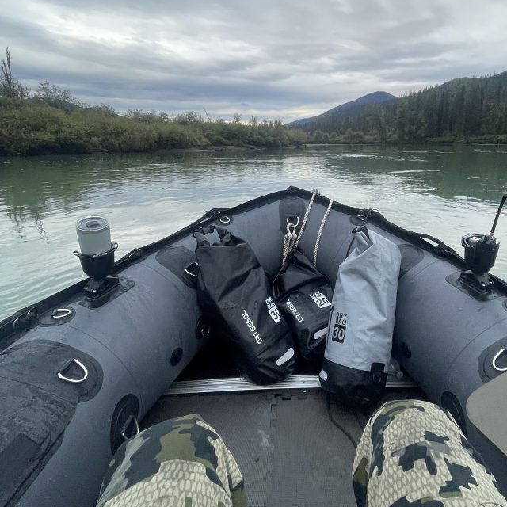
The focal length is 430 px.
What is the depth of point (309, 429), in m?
1.30
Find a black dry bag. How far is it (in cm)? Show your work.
Location: (242, 305)
Edges: (205, 229), (278, 378)
Size in the image = sqrt((278 - 205)**2 + (378 - 229)**2) = 166 px
True size ~ 54.6 cm
Distance = focal length * true size / size in the image = 430 * 54.6 / 166 = 141.4 cm
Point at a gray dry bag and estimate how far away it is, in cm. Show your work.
Location: (363, 320)
Edges: (349, 401), (374, 232)
Size in the image = sqrt((374 - 349)**2 + (401 - 232)**2) = 171 px
True size ~ 52.3 cm
Distance = focal length * true size / size in the image = 430 * 52.3 / 171 = 131.5 cm
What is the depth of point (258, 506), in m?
1.10
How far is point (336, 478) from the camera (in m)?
1.16
